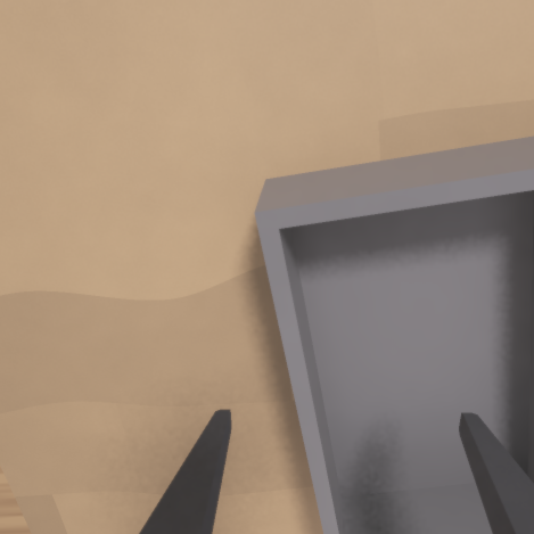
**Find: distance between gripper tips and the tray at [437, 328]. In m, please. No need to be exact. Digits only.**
0.07

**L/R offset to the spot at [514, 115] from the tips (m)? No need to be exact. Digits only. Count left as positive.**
-0.05

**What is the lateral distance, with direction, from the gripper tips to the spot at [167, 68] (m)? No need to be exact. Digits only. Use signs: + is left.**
+0.05

